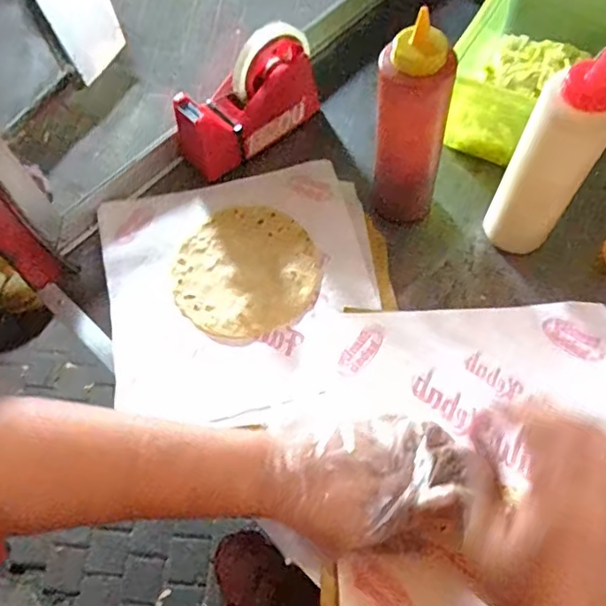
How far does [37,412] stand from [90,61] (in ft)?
5.680

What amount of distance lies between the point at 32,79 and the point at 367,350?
149.4cm

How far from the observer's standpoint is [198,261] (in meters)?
0.540

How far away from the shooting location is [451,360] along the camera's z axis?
0.473m

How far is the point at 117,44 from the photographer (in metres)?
1.816

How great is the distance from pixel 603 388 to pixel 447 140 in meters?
0.288

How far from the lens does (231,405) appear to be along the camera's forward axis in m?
0.467

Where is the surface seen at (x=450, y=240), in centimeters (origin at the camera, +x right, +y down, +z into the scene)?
(14.5, -6.1, 53.1)

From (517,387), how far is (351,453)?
0.173 meters

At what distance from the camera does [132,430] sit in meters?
0.363

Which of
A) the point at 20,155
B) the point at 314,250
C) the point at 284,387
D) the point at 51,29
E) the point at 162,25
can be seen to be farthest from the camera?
the point at 162,25

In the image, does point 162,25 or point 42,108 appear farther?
point 162,25

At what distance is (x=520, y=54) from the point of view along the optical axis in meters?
0.618

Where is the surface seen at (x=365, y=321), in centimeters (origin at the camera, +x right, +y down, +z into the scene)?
(5.7, 1.7, 49.0)

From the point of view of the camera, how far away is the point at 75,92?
177.4 cm

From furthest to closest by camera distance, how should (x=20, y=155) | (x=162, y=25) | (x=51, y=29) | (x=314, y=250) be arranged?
1. (x=162, y=25)
2. (x=20, y=155)
3. (x=51, y=29)
4. (x=314, y=250)

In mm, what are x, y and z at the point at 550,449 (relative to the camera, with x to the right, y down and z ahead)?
(130, 77, 283)

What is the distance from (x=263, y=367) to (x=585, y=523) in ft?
0.923

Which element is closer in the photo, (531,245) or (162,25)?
(531,245)

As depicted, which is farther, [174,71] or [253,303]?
[174,71]

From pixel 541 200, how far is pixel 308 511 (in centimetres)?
30.5

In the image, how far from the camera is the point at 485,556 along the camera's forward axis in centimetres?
29.6

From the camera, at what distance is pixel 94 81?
182.0cm
